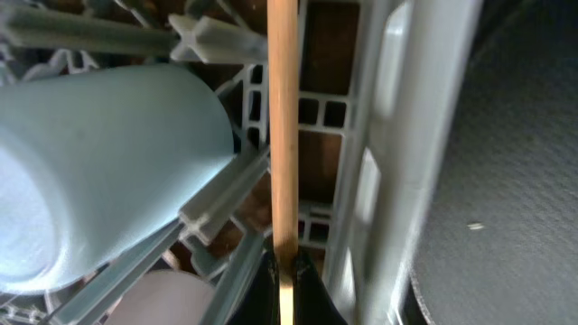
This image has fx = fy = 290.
Determine whether the light-blue cup at pixel <99, 171> or the spot at pixel <172, 302> is closer to the camera.
Answer:
the light-blue cup
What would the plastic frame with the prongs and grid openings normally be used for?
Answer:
It is normally used to hold dishes and utensils while they are washed or dried.
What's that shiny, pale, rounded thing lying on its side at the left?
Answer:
It looks like a light-blue or whitish cup.
dist the wooden chopstick at pixel <282, 135> to the spot at pixel <172, 302>, in centimetres?
Answer:
about 12.8 centimeters
I wonder if the wooden chopstick at pixel <282, 135> is further away from the camera than the surface at <305, 34>.
Answer:
no
dist the surface at <258, 273> to the light-blue cup at pixel <99, 171>, in centimetres?
Answer:
about 5.7 centimeters
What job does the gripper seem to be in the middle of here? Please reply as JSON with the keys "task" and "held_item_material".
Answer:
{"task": "loading or unloading a dish rack", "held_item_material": "apparently wood"}
